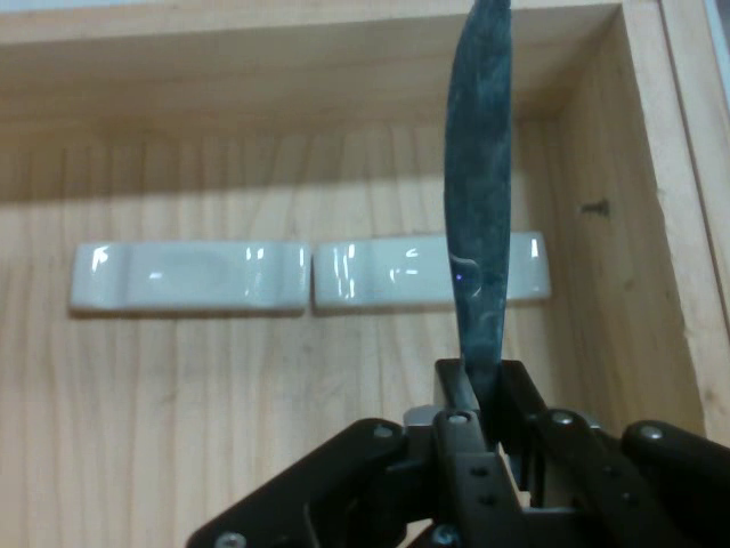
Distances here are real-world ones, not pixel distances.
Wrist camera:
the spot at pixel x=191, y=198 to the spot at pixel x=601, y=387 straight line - 0.22 m
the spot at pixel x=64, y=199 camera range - 0.36 m
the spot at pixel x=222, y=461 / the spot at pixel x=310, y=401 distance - 0.05 m
